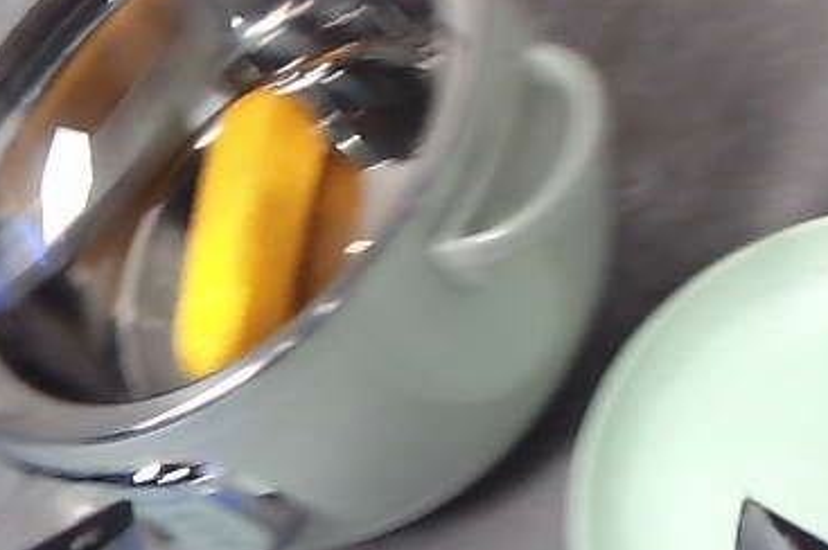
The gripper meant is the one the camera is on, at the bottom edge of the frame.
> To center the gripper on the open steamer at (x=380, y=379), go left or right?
Left
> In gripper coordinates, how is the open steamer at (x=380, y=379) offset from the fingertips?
Left 1.7 cm; down 5.1 cm; forward 16.1 cm
